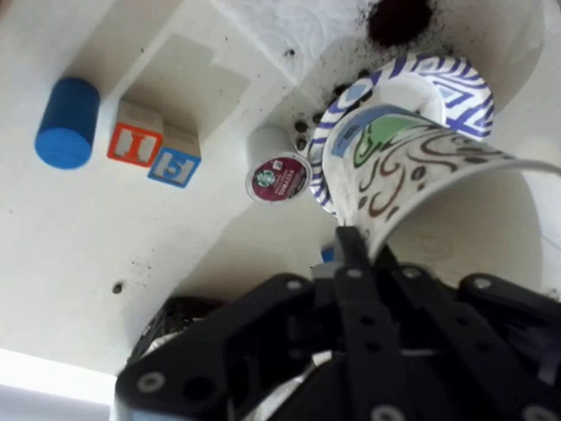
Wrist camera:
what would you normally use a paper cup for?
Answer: it's normally used for holding a drink.
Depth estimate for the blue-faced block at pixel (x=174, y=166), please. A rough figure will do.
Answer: Somewhere near 294 mm.
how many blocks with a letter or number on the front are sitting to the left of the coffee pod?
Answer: there are two of them.
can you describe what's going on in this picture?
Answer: a black gripper is holding a patterned paper cup over a light, messy surface. there's a patterned paper plate behind the cup, plus a coffee pod, some toy blocks and a blue cylinder nearby. dark grounds or crumbs are scattered around, with a bigger dark pile near the top.
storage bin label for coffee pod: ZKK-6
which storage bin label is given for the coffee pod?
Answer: the label given is ZKK-6.
